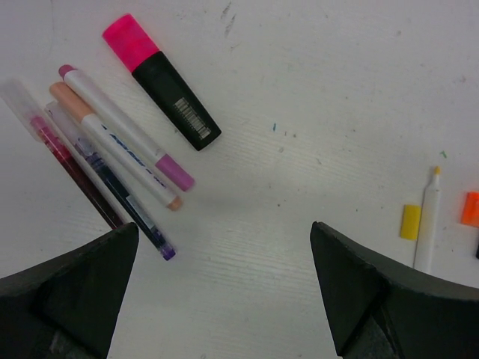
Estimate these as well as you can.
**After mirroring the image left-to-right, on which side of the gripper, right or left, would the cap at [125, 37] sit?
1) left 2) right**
2) right

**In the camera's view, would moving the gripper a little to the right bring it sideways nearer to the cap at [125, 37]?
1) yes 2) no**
2) no

